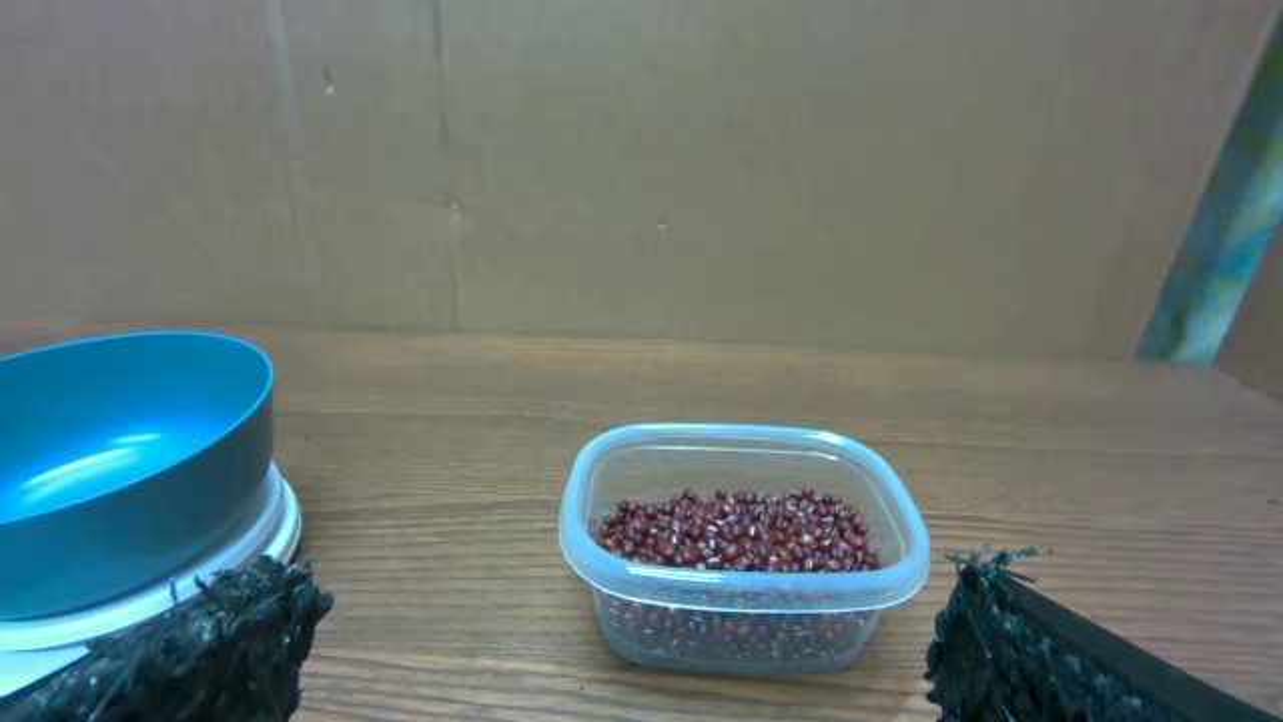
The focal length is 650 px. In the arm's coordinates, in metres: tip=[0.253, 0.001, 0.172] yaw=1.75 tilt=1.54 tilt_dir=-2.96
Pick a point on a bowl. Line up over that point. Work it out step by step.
Bowl: pixel (135, 410)
Going straight down, the gripper lands: below the image
Gap right in the image: about -0.282 m
Gap up in the image: about 0.242 m
Image right, in the arm's axes = (cos(yaw), sin(yaw)) = (cos(1.75), sin(1.75)) = (-0.178, 0.984)
Image up, in the arm's axes = (-sin(yaw), cos(yaw)) = (-0.984, -0.178)
Move = gap right * image right + gap up * image up = -0.282 * (-0.178, 0.984) + 0.242 * (-0.984, -0.178) = (-0.188, -0.321) m
New position = tip + move = (0.253, 0.001) + (-0.188, -0.321) = (0.065, -0.320) m
Distance to move = sqrt((-0.188)^2 + (-0.321)^2) = 0.372 m
Lined up already (within 0.02 m)? 0.372 >= 0.02, so no
